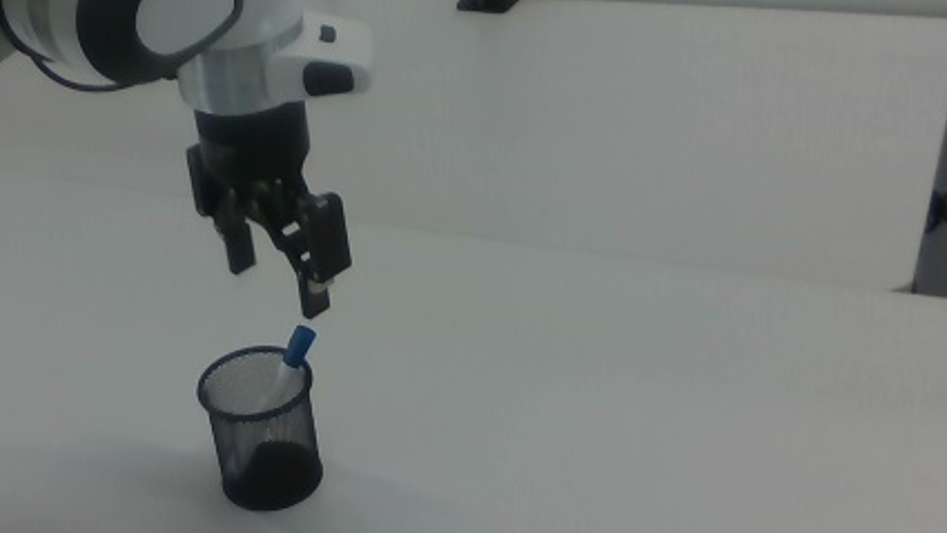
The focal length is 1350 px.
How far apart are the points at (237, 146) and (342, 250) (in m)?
0.103
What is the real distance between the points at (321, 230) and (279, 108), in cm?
8.5
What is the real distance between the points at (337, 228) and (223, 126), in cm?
10.4
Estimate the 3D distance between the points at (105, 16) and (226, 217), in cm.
25.3
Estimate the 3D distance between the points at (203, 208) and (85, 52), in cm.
26.0
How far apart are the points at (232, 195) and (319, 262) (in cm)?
8.3
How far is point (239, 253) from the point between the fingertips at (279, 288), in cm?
4.3
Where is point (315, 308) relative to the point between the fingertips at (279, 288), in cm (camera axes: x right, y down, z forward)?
2.6, 1.4, -4.2
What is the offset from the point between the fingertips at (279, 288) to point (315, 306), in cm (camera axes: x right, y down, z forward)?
2.6, 1.2, -4.4
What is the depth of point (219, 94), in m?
0.852
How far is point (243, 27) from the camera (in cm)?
82.6
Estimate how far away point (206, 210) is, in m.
0.997
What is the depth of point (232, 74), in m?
0.842
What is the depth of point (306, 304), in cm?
95.0
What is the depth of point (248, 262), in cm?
102.0
